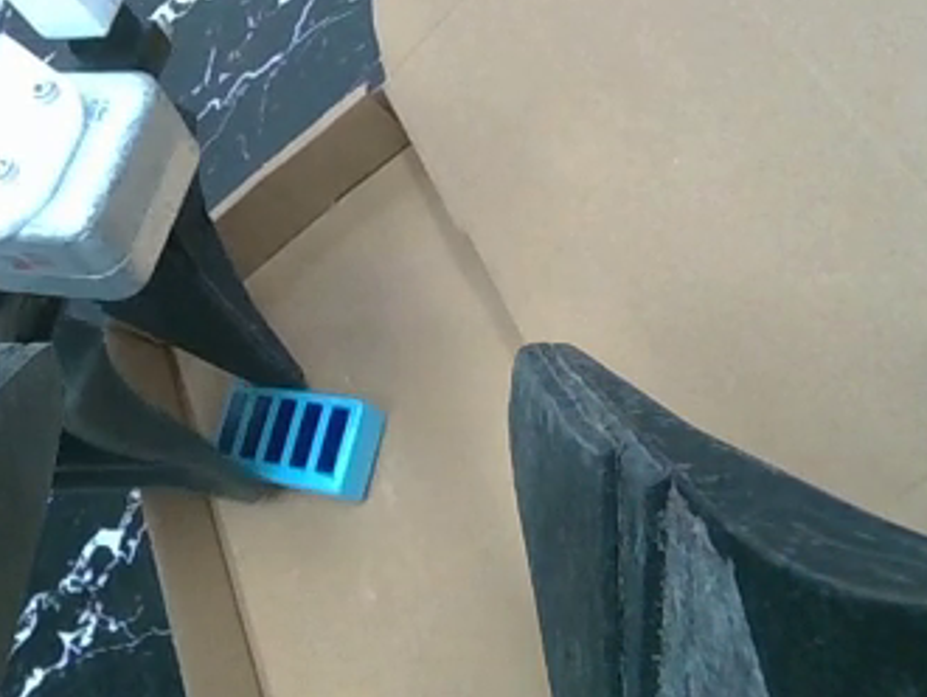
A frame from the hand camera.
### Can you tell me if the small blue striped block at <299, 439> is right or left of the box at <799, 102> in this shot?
Left.

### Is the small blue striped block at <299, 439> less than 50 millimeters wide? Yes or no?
Yes.

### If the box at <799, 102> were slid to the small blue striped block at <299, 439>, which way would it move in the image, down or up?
Down.

